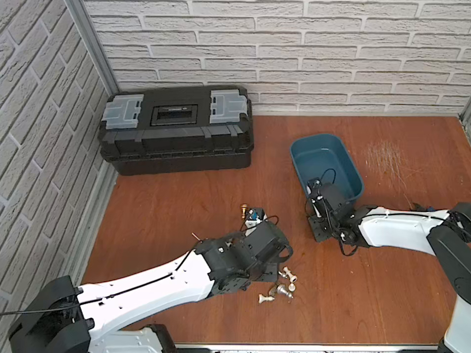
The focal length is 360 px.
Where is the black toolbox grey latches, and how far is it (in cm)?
(190, 129), 95.4 cm
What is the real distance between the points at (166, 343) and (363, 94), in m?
0.92
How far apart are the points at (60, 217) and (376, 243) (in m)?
0.78
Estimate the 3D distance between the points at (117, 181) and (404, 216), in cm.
82.4
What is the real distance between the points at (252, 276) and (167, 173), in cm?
53.1
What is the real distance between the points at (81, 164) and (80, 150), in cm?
4.0
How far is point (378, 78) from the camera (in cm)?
116.0
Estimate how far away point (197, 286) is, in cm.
52.6
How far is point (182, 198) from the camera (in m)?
1.03
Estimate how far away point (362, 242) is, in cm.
69.4
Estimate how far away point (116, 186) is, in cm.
104.1
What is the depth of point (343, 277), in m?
0.89
